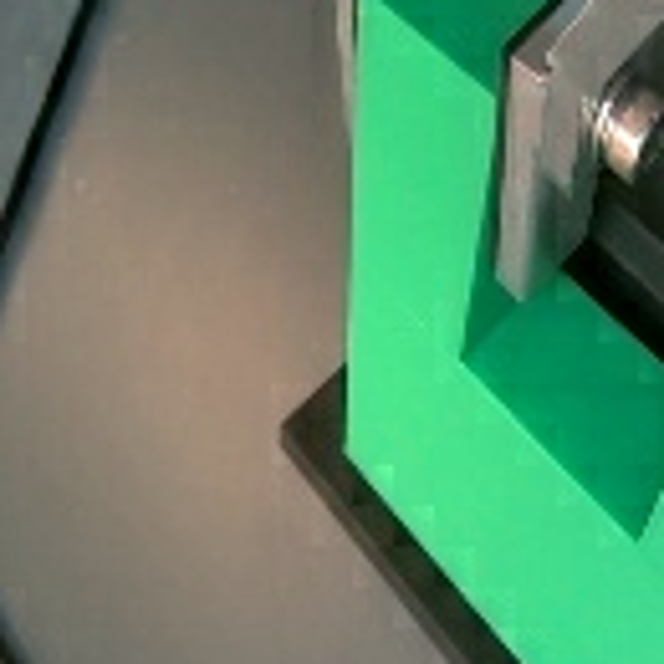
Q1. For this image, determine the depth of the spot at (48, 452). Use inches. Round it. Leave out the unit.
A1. 12

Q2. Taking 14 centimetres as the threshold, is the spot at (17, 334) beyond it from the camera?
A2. Yep.

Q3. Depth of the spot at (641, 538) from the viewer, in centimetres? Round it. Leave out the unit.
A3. 13

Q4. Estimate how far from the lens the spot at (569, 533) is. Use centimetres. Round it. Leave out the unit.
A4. 14

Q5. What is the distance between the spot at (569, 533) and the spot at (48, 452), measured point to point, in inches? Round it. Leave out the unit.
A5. 9

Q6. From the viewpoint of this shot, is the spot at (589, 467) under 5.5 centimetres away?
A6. Nope.

